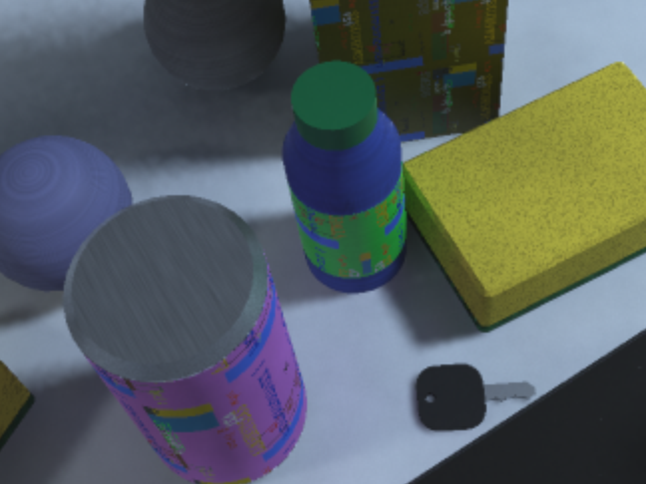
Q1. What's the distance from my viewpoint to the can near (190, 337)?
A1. 32.8 cm

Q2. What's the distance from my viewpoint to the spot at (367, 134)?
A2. 38.2 cm

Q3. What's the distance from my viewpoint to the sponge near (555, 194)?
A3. 43.7 cm

